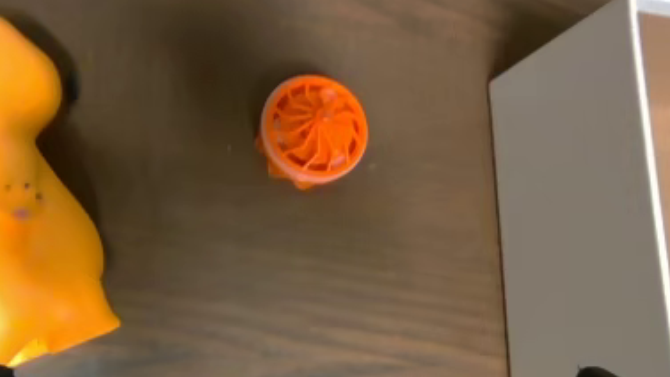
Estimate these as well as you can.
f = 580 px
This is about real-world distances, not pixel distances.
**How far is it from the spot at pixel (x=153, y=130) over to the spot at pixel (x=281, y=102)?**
approx 6.3 cm

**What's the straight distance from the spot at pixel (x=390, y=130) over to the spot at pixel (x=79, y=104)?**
approx 15.8 cm

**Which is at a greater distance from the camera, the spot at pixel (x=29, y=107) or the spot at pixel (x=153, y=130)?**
My answer is the spot at pixel (x=153, y=130).

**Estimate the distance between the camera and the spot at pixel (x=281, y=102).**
Looks like 27.0 cm.

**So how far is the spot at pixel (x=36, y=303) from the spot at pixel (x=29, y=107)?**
Close to 7.8 cm.

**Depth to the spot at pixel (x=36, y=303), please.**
Roughly 18.2 cm.

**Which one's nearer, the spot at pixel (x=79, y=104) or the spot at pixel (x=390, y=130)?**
The spot at pixel (x=79, y=104), it seems.

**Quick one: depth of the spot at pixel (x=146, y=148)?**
It's 26.8 cm away.

